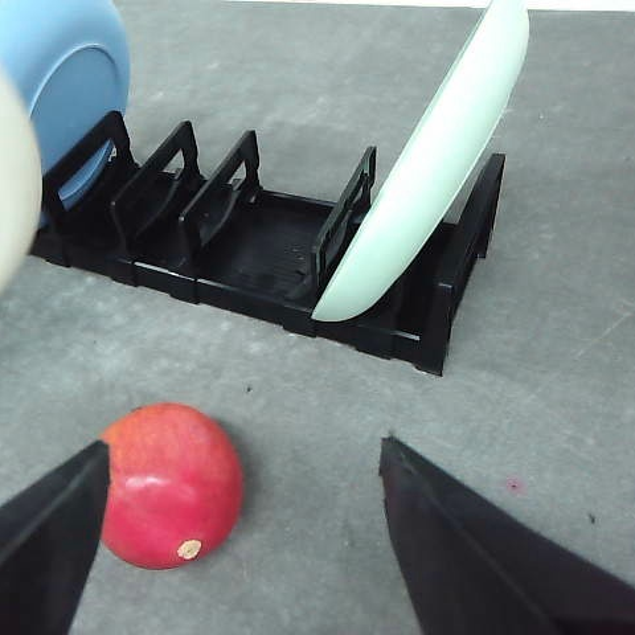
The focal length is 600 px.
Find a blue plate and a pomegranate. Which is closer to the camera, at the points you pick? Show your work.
Blue plate: at (80, 78), depth ≈ 41.8 cm
Pomegranate: at (168, 486), depth ≈ 27.4 cm
Compare the depths: 27.4 < 41.8
Answer: pomegranate
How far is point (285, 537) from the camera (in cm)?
31.7
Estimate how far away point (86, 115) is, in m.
0.452
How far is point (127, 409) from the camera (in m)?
0.387
